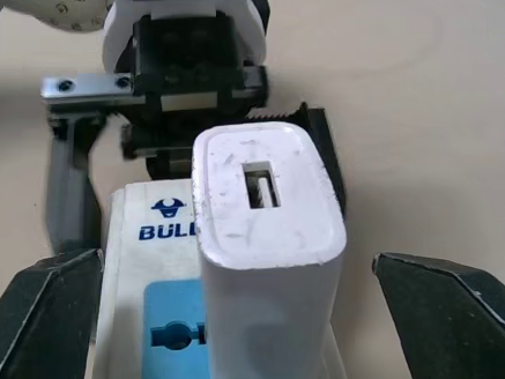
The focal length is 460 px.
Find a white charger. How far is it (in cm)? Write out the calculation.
Position in the image: (267, 257)
Edges: (201, 272), (341, 258)
Size in pixels = sqrt((341 - 201)^2 + (272 - 258)^2) = 141 px
Physical size: about 2.3 cm
Depth = focal length * physical size / size in pixels = 460 * 2.3 / 141 = 7.5 cm
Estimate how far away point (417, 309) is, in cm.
8.6
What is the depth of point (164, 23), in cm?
16.2
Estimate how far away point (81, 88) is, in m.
0.152
